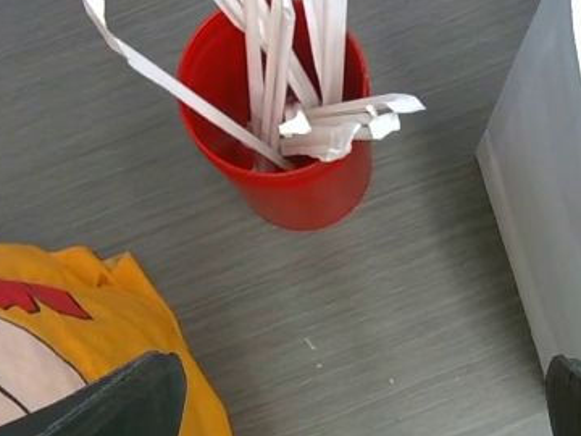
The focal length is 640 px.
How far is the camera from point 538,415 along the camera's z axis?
442 millimetres

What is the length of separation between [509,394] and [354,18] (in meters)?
0.322

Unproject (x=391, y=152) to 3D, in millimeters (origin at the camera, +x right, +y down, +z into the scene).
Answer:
(80, -51, 501)

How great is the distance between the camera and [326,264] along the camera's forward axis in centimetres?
48.9

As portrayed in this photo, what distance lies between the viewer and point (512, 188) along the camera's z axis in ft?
1.269

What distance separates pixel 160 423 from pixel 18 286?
286 millimetres

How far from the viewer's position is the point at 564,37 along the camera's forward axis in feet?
0.777

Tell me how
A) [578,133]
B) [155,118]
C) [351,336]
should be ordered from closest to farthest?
[578,133], [351,336], [155,118]

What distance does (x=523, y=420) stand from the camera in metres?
0.442

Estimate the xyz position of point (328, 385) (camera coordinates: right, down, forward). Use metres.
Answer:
(0.028, 0.126, 0.470)

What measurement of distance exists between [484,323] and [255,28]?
0.863 feet

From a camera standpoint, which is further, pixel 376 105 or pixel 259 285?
pixel 259 285

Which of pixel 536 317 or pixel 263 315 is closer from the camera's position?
pixel 536 317

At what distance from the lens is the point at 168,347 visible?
1.484ft

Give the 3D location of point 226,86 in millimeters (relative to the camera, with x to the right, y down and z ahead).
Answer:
(-40, -84, 431)

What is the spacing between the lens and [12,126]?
0.550 metres

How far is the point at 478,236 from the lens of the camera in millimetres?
477

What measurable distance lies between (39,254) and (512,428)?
1.213 ft

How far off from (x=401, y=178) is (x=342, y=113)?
0.161 m

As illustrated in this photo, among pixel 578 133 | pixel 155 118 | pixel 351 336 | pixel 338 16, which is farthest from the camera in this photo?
pixel 155 118

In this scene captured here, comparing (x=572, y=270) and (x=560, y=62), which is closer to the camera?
(x=560, y=62)

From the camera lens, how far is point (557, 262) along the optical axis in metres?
0.320

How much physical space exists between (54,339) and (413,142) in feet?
0.971
